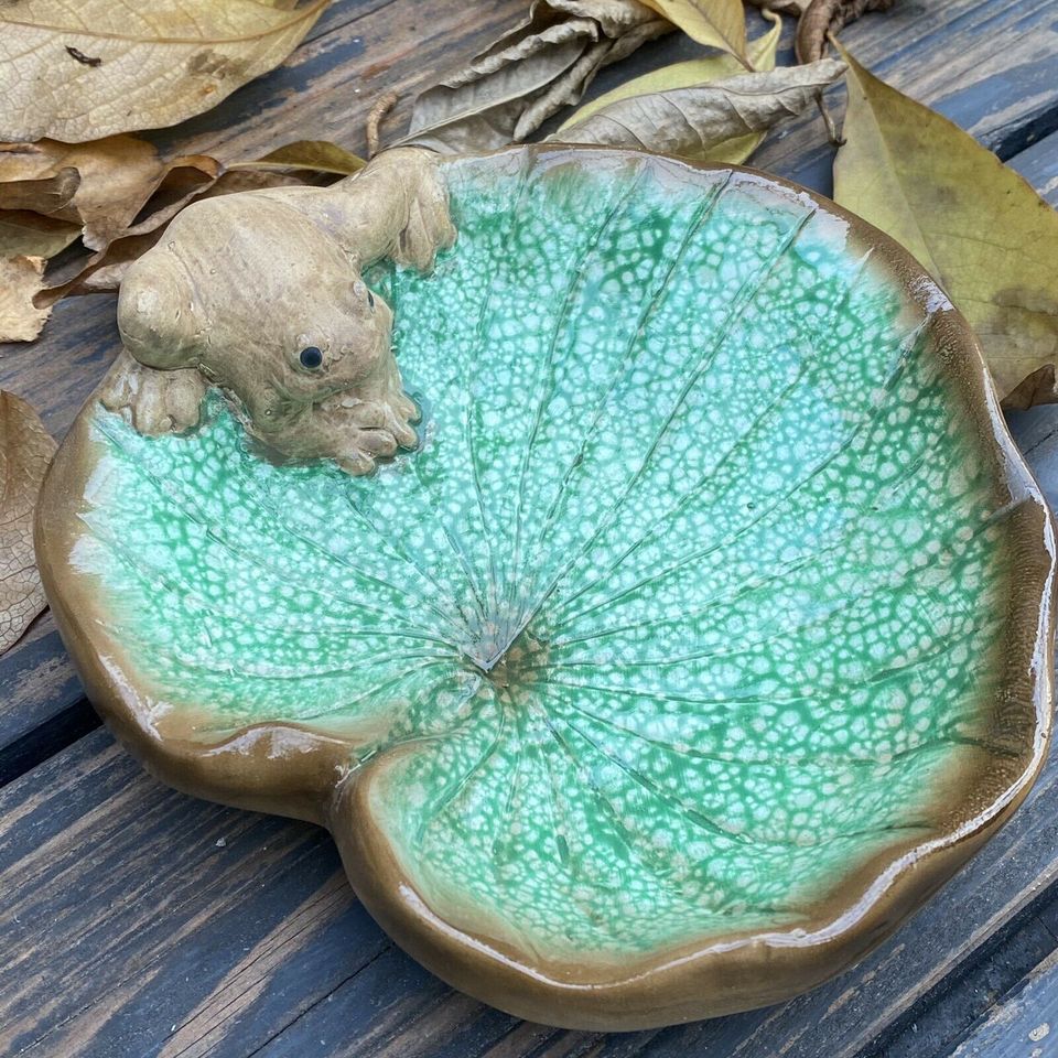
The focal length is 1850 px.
Edge to edge, the frog figurine spans eight centimetres.
In this photo, of the frog figurine and the dried leaf at 706,111, the more distant one is the dried leaf.
The Euclidean distance from the yellow dried leaf at 690,78 to the dried leaf at 706,111 measures two centimetres.
The yellow dried leaf at 690,78 has a depth from the camera of forty-seven centimetres.
